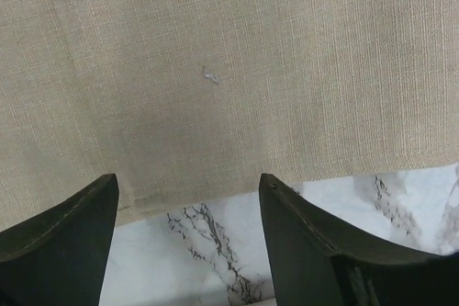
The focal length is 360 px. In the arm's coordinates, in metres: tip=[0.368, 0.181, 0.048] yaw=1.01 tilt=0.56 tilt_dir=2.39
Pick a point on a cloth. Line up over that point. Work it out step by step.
Cloth: pixel (187, 55)
Where the gripper would land: (181, 155)
Error right in the picture ≈ 0.004 m
Error up in the picture ≈ 0.048 m
Picture right, in the arm's axes = (cos(yaw), sin(yaw)) = (cos(1.01), sin(1.01)) = (0.532, 0.847)
Picture up, in the arm's axes = (-sin(yaw), cos(yaw)) = (-0.847, 0.532)
Move = error right × picture right + error up × picture up = 0.004 × (0.532, 0.847) + 0.048 × (-0.847, 0.532) = (-0.039, 0.029) m
New position = tip + move = (0.368, 0.181) + (-0.039, 0.029) = (0.329, 0.210) m
Distance to move = √((-0.039)² + 0.029²) = 0.049 m
Lined up already (within 0.02 m)? 0.049 ≥ 0.02, so no
